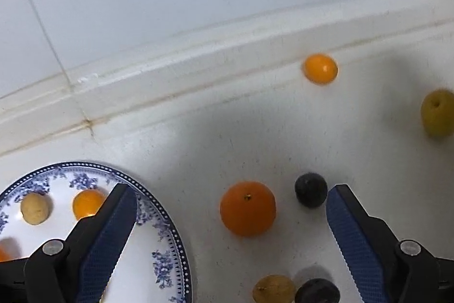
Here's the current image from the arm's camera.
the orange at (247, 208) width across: 3.9 cm
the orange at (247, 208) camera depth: 19.3 cm
